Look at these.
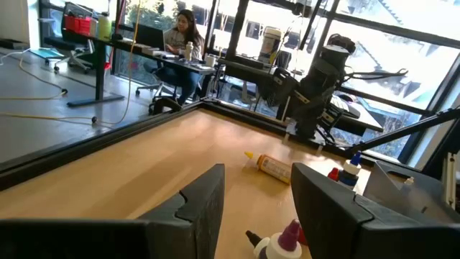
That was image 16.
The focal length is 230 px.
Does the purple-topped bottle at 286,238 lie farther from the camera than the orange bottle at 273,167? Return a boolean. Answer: False
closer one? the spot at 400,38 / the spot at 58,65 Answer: The spot at 400,38.
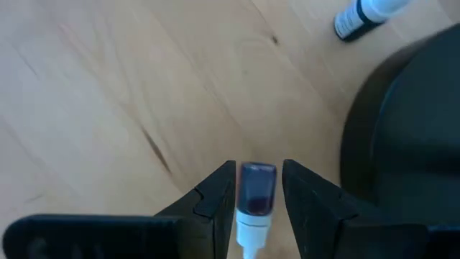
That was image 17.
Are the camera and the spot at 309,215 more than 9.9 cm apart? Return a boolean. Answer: False
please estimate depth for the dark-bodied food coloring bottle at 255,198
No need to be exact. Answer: Approximately 9 cm.
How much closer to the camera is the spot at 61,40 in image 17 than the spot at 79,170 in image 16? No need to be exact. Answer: 23 cm.
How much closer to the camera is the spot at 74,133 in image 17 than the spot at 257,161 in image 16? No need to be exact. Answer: 39 cm.
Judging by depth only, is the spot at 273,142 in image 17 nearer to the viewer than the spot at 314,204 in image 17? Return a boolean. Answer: False
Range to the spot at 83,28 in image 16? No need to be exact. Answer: Approximately 213 cm.
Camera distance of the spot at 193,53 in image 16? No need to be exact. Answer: Approximately 236 cm.
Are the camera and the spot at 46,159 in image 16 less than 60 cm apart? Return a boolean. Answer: True
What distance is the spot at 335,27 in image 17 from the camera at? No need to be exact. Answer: Approximately 14 cm.
